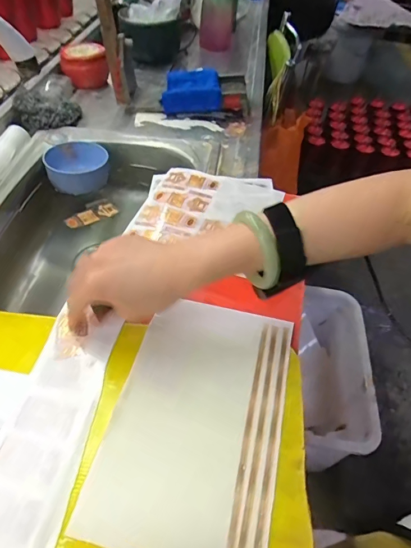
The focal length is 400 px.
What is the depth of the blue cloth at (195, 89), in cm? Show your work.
Opposite edges: (161, 96), (222, 96)
Physical size: about 13.1 cm
Size in the image = 222 - 161 = 61 px
Distance = focal length * physical size / size in the image = 400 * 13.1 / 61 = 85.9 cm
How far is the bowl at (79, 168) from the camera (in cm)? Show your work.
Opposite edges: (43, 164), (109, 164)
Physical size: about 11.9 cm
Size in the image = 109 - 43 = 66 px
Distance = focal length * physical size / size in the image = 400 * 11.9 / 66 = 72.1 cm
